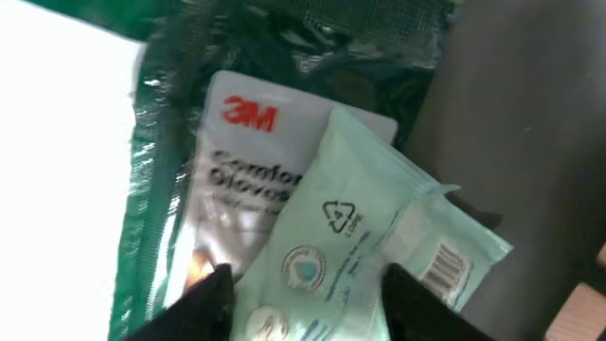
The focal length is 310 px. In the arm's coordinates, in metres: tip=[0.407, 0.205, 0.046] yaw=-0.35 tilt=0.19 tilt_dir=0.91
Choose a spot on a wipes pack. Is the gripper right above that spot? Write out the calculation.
Wipes pack: at (366, 214)
Where the gripper would land: (302, 280)
Error right in the image ~ 0.019 m
Error up in the image ~ 0.021 m
Image right, in the arm's axes = (cos(yaw), sin(yaw)) = (cos(-0.35), sin(-0.35)) = (0.939, -0.343)
Image up, in the arm's axes = (-sin(yaw), cos(yaw)) = (0.343, 0.939)
Move = error right * image right + error up * image up = 0.019 * (0.939, -0.343) + 0.021 * (0.343, 0.939) = (0.025, 0.013) m
Target = tip + move = (0.407, 0.205) + (0.025, 0.013) = (0.432, 0.218) m
Distance to move = sqrt(0.025**2 + 0.013**2) = 0.028 m
Lined up (within 0.02 m)? 0.028 >= 0.02, so no
